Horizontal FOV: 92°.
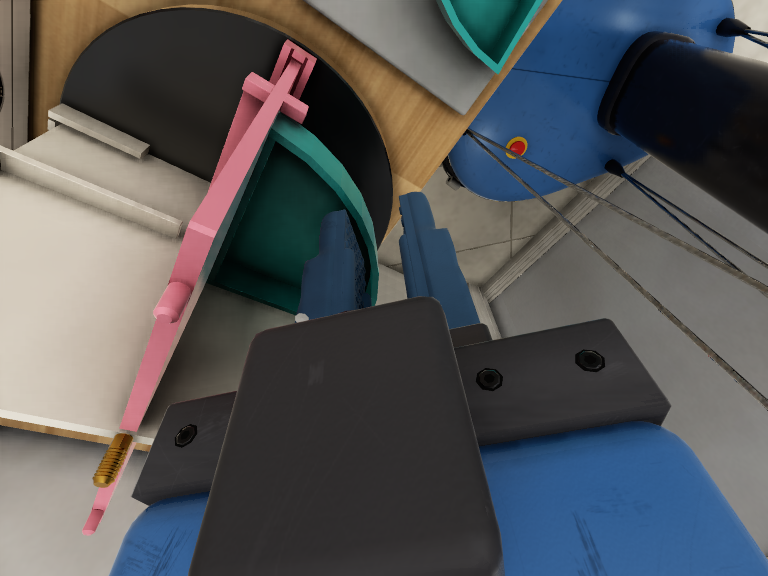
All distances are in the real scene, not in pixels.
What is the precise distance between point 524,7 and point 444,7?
0.04 metres

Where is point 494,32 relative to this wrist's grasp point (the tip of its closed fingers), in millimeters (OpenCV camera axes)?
(59, -108, 35)

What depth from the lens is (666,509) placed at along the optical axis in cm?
4.8

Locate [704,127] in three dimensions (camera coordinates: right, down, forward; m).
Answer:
(0.466, -0.233, 0.539)

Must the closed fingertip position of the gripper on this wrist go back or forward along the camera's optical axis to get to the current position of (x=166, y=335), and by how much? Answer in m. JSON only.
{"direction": "back", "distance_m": 0.065}

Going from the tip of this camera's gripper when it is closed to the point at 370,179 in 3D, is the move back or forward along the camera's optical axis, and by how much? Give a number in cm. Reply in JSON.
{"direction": "forward", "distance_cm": 8.1}

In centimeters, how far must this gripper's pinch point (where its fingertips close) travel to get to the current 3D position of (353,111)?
9.3

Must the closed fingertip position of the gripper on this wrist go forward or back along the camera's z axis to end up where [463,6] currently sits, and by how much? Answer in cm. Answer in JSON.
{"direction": "forward", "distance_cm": 2.7}

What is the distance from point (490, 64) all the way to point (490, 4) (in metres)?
0.03

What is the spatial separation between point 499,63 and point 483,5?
1.15 inches

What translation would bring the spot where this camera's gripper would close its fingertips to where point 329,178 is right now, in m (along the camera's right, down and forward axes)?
(-0.020, -0.019, -0.010)

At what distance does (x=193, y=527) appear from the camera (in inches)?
2.38

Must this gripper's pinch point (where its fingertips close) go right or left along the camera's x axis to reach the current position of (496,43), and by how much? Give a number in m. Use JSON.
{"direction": "right", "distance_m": 0.061}

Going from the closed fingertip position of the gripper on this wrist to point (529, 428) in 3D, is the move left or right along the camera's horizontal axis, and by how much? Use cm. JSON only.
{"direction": "right", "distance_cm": 2.5}

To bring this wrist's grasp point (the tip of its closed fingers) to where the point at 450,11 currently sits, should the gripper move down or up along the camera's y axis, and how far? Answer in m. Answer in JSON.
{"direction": "up", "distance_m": 0.102}

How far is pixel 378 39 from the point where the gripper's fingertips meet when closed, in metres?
0.11

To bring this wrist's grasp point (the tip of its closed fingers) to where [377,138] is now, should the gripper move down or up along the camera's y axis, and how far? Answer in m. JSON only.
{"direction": "up", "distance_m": 0.064}

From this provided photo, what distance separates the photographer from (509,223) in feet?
4.13

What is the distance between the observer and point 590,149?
82.0 centimetres

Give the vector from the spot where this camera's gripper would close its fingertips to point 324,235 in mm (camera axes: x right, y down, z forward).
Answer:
(-20, 5, -20)
